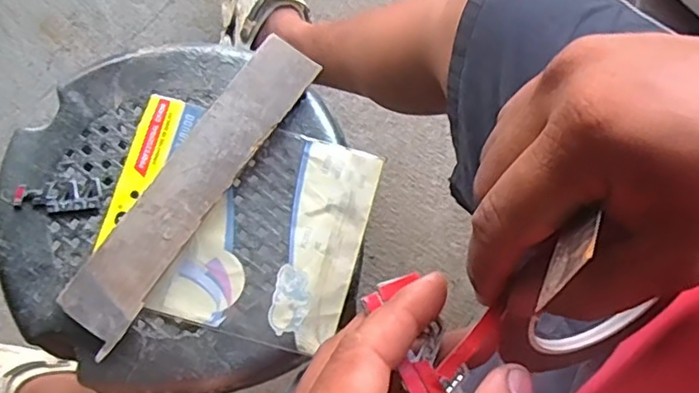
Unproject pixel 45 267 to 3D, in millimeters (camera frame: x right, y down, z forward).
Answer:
(-258, 61, 512)

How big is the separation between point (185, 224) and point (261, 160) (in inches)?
3.44

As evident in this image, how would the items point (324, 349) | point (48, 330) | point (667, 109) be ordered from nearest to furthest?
1. point (667, 109)
2. point (324, 349)
3. point (48, 330)

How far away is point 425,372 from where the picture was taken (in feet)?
0.78

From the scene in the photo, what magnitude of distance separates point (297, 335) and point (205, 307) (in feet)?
0.27

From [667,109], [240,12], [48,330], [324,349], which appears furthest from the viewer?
[240,12]

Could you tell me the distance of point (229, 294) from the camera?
0.51 m

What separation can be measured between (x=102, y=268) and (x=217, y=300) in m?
0.10

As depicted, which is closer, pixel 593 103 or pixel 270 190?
pixel 593 103

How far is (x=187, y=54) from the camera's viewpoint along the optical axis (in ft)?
1.81

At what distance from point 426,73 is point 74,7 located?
27.28 inches

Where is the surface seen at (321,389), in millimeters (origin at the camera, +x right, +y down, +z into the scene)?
(-10, 67, 209)

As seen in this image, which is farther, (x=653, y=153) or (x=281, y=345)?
(x=281, y=345)

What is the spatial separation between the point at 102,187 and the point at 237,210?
11.9 centimetres

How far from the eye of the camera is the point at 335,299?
20.22 inches

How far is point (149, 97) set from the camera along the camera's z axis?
0.54m

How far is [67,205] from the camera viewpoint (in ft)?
1.71

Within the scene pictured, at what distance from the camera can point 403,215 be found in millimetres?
959

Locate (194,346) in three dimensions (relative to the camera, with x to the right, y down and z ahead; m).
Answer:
(-0.129, 0.125, 0.502)

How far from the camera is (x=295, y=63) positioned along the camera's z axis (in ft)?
1.74

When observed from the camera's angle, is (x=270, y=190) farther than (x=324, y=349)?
Yes

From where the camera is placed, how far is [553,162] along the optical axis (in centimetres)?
19.8

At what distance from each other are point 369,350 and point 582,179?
0.306ft
